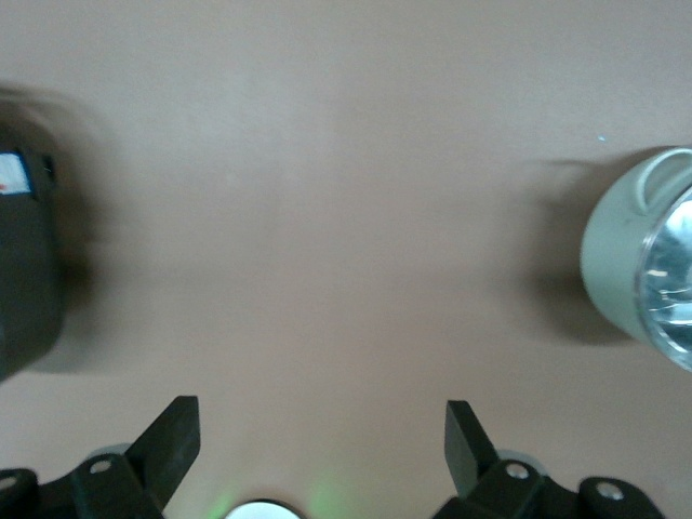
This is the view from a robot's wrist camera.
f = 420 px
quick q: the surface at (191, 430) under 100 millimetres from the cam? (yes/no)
no

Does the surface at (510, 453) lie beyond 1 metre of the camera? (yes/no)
no

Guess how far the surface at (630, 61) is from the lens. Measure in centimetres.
49.4 centimetres

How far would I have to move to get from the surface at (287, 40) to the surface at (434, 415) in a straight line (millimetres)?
556 millimetres

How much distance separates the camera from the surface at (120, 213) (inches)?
22.9 inches

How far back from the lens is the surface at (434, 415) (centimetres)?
63.0 centimetres

